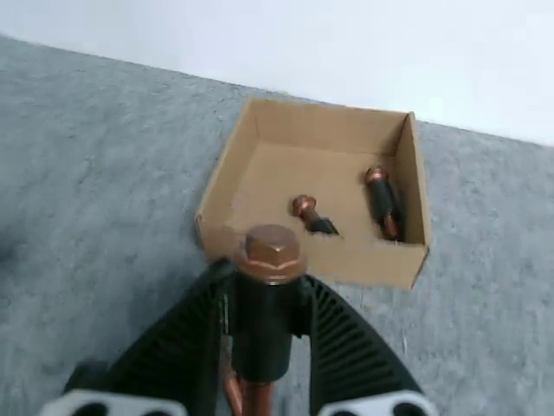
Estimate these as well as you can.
Compare the depth of the copper-headed bolt at [268, 256] and the cardboard box. Which is farther?
Answer:
the cardboard box
Measure the width of the cardboard box from the image.
Answer:
6.0 in
How wide is the copper-headed bolt at [268, 256] where the fingers would close on it?
Answer:
0.8 in
